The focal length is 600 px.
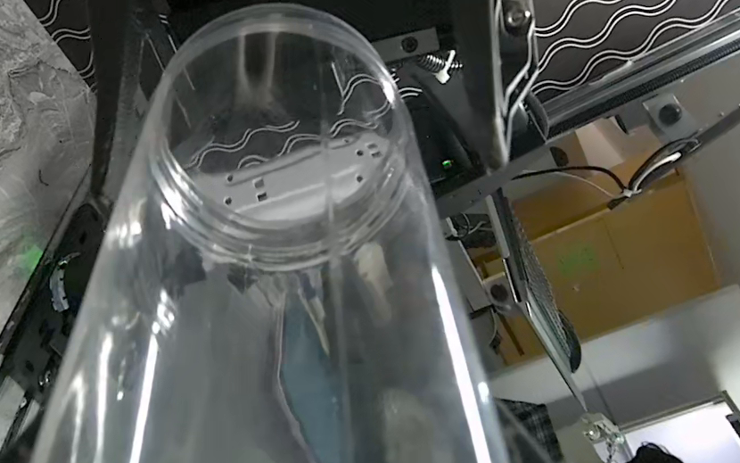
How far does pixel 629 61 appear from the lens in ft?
2.52

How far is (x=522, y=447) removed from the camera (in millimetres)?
92

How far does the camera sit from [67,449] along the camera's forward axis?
0.252 feet

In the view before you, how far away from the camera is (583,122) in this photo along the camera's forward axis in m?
0.78

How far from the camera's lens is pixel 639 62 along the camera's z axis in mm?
767
